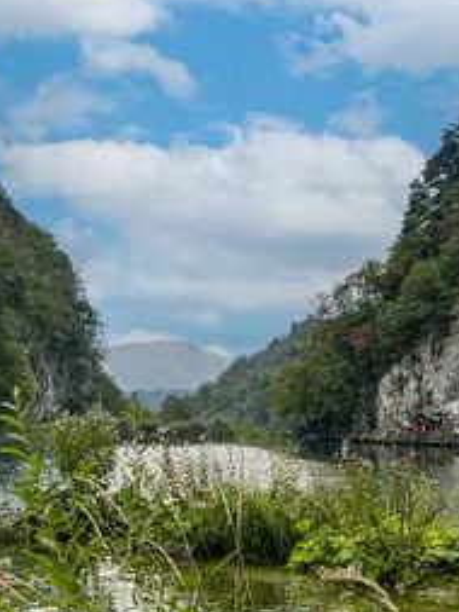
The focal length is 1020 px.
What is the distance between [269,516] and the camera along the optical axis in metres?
13.7

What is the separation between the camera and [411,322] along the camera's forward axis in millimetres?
70375

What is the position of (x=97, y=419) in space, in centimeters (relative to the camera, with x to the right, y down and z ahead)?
(-253, 219, 1936)

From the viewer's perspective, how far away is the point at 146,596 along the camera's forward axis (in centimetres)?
220

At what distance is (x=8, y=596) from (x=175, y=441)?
615 inches

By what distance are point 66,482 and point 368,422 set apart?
7386cm

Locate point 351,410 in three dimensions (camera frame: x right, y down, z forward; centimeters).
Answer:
(918, 787, 7622)

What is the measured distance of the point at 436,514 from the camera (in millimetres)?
13366

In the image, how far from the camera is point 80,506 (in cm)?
227

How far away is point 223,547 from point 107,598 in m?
11.6

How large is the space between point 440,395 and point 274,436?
54.2 meters

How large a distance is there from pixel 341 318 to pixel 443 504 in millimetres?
65040

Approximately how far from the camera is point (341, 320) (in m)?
79.6

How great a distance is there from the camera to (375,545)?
12106 mm

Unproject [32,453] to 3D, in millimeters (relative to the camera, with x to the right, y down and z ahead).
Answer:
(-413, 310, 2106)

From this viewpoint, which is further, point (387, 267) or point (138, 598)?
point (387, 267)

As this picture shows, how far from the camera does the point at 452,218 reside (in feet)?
246

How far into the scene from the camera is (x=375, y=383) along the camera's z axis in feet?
247

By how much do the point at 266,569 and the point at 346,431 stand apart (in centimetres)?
6487

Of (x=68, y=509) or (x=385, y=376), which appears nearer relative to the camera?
(x=68, y=509)
